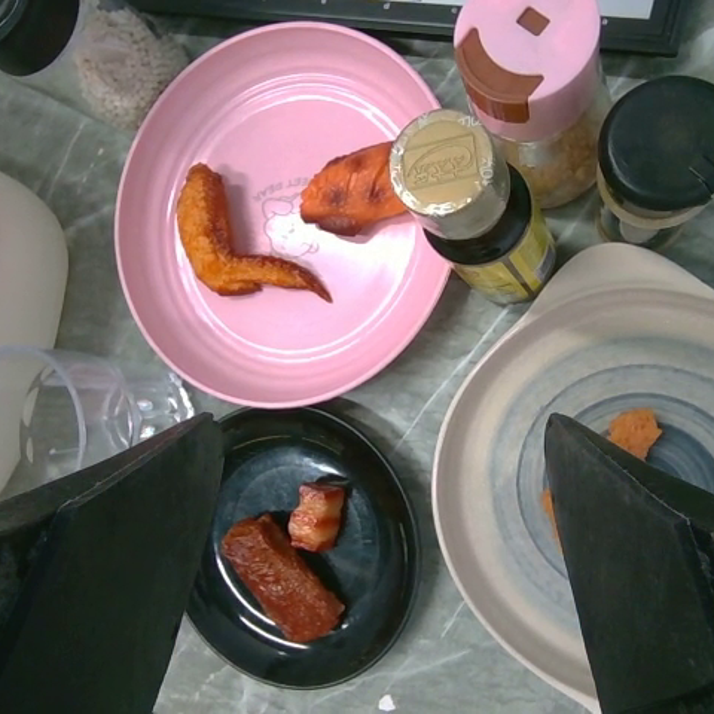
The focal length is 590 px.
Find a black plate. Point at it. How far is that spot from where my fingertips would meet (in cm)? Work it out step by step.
Where the fingertips would meet: at (381, 426), depth: about 14.9 cm
Black plate: at (277, 449), depth: about 31.7 cm
Forward = object depth - fingertip depth = 31.7 - 14.9 = 16.8 cm
Right of the fingertips: about -6.2 cm
Down from the fingertips: about 3.4 cm
Straight-line distance = sqrt(forward^2 + right^2 + down^2) = sqrt(16.8^2 + (-6.2)^2 + 3.4^2) = 18.2 cm
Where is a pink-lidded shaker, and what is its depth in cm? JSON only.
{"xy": [525, 52], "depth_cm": 18.5}
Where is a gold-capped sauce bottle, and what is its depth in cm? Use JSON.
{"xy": [472, 201], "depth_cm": 14.6}
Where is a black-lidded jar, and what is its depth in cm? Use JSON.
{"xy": [674, 134], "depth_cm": 17.4}
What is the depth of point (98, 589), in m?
0.09
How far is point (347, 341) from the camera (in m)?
0.31
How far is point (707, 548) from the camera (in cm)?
7.0
